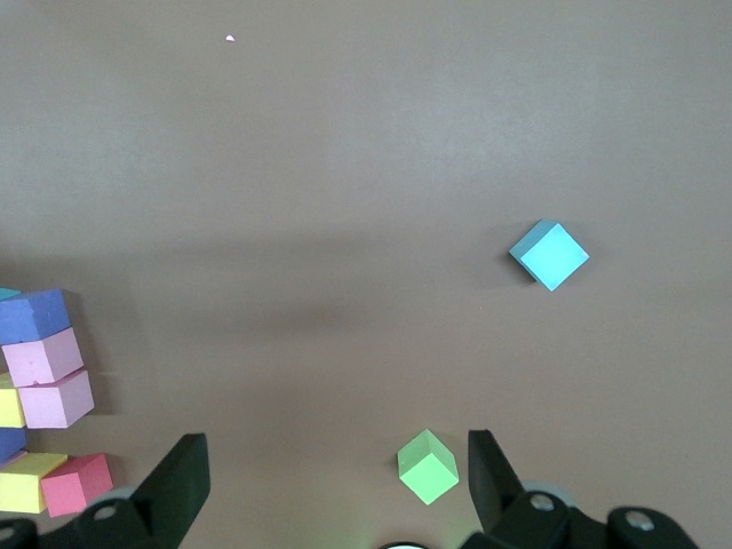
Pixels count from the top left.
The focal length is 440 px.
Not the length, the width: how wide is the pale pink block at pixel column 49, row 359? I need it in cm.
roughly 5.9 centimeters
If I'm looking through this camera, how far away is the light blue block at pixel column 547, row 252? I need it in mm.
Depth: 528 millimeters.
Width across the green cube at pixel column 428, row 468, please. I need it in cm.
I'd estimate 8.2 centimeters.
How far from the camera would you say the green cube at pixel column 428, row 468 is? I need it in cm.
60.1 centimeters.
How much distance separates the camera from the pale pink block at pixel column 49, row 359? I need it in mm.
About 602 millimeters from the camera.
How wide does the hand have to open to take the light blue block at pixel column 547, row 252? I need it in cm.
I'd estimate 7.2 centimeters.
